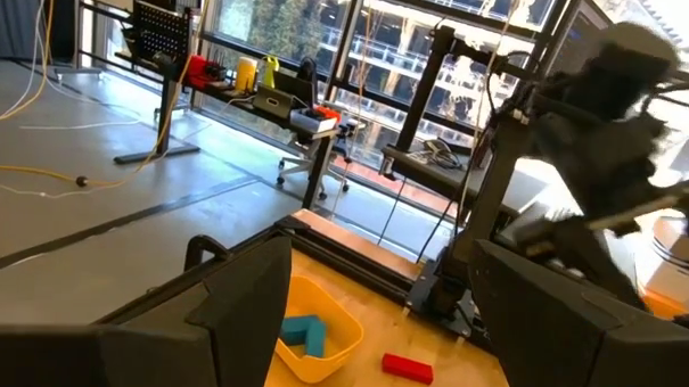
- I'm trying to figure out if the point at (253, 194) or the point at (103, 223) is closer to the camera. Which? Answer in a sentence.
- Of the point at (253, 194) and the point at (103, 223), the one in front from the camera's view is the point at (103, 223).
- Report the depth value at the point at (227, 243). Answer in a sentence.
- The point at (227, 243) appears at a camera distance of 2.19 m.
- Which is farther away in this picture, the point at (672, 10) or the point at (196, 99)? Answer in a sentence.
- In this photo, of the point at (672, 10) and the point at (196, 99), the more distant one is the point at (196, 99).
